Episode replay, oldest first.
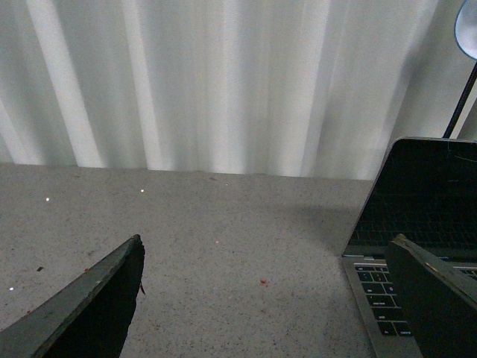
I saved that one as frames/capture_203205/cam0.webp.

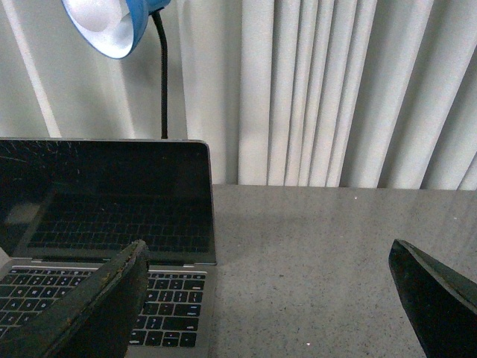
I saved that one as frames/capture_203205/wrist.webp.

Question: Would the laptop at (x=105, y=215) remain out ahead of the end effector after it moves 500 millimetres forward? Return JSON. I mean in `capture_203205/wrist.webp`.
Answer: {"result": false}

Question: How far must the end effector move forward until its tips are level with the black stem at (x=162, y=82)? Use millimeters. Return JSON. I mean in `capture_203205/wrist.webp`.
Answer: {"result_mm": 397}

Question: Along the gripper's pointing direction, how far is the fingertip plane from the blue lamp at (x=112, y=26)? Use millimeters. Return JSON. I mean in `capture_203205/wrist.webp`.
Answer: {"result_mm": 323}

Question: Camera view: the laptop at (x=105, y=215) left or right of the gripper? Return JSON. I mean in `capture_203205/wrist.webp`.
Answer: {"result": "left"}

